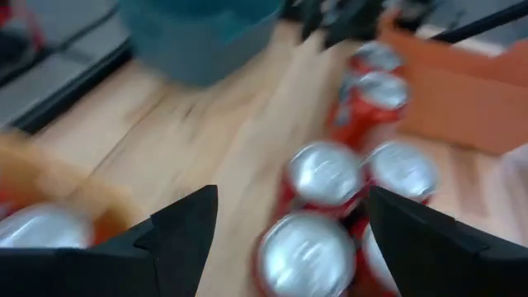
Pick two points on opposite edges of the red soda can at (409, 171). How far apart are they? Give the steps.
Real span ≈ 6.0 cm
Edge pixels: (368, 157), (438, 182)
Apparent span = √((438 - 368)² + (182 - 157)²) = 74 px
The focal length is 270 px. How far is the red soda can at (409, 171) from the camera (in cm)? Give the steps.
Distance = focal length · real span / apparent span = 270 · 6.0 / 74 = 21.9 cm
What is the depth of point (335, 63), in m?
0.535
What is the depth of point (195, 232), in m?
0.082
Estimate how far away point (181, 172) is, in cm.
33.5
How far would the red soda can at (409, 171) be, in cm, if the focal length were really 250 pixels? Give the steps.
Distance = focal length · real span / apparent span = 250 · 6.0 / 74 = 20.3 cm
